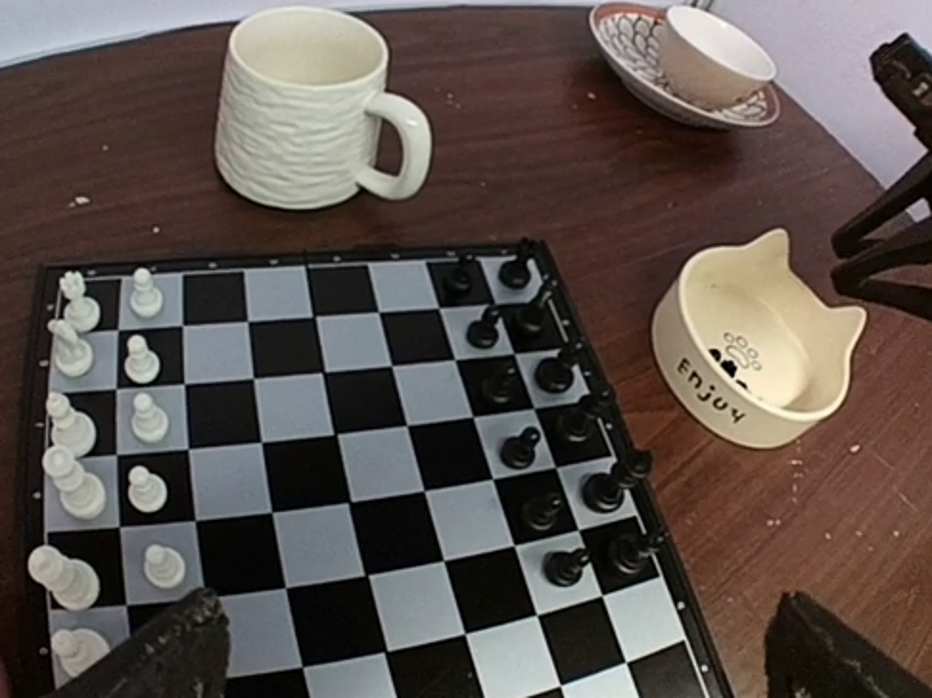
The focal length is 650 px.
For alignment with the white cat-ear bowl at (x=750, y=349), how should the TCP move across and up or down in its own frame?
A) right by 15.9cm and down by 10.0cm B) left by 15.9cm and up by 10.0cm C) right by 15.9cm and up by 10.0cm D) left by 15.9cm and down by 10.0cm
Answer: A)
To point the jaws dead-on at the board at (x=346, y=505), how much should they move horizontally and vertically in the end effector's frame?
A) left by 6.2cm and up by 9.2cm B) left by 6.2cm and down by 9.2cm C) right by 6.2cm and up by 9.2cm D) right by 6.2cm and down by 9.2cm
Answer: B)
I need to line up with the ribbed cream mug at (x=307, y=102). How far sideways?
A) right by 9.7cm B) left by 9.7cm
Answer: B)
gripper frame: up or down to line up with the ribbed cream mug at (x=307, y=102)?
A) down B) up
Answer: B)
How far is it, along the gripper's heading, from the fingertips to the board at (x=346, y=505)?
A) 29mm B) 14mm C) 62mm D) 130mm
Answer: D)
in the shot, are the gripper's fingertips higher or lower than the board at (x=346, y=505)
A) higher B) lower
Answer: B)
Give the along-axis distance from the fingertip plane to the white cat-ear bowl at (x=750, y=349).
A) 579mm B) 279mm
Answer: B)
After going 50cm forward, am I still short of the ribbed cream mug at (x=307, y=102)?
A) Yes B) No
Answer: B)
